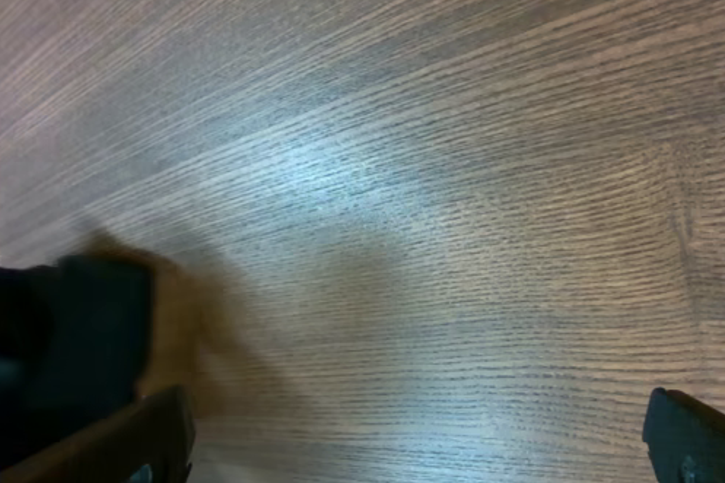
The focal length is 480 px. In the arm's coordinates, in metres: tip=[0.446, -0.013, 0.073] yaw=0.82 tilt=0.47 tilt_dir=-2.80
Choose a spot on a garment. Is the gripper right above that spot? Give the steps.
Garment: pixel (40, 339)
Spot straight below the gripper: (525, 290)
Offset right in the picture ≈ -0.237 m
Offset up in the picture ≈ -0.049 m
Picture right, in the arm's axes = (cos(yaw), sin(yaw)) = (cos(0.82), sin(0.82)) = (0.682, 0.731)
Picture up, in the arm's axes = (-sin(yaw), cos(yaw)) = (-0.731, 0.682)
Move = offset right * picture right + offset up * picture up = -0.237 * (0.682, 0.731) + (-0.049) * (-0.731, 0.682) = (-0.126, -0.207) m
Target = tip + move = (0.446, -0.013) + (-0.126, -0.207) = (0.320, -0.220) m
Distance to move = sqrt((-0.126)^2 + (-0.207)^2) = 0.242 m
Lined up (within 0.02 m)? 0.242 >= 0.02, so no
